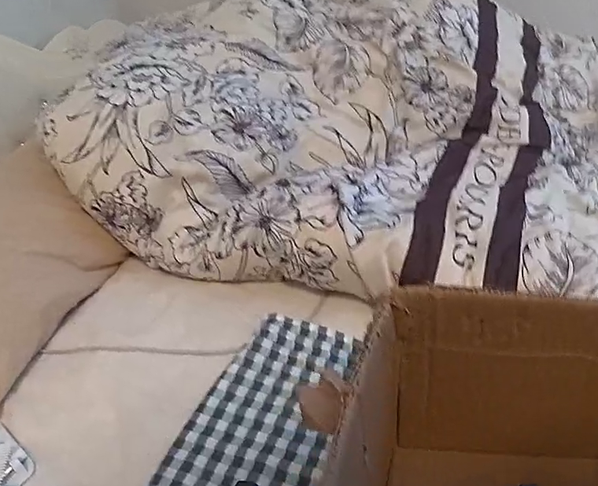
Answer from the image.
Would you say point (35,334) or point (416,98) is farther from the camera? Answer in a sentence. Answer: Out of point (35,334) and point (416,98), the one further from the camera is point (416,98).
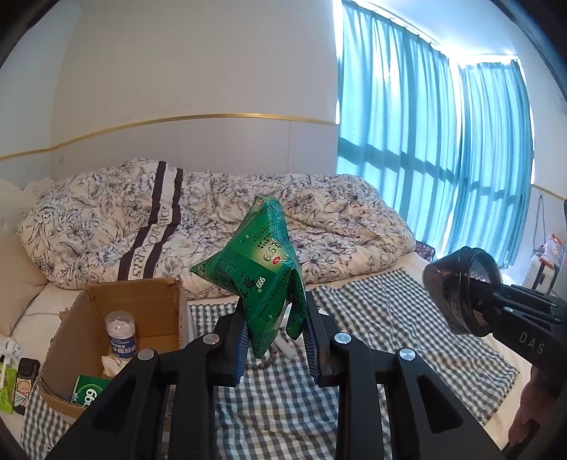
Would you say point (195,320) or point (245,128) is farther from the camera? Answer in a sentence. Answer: Out of point (195,320) and point (245,128), the one further from the camera is point (245,128).
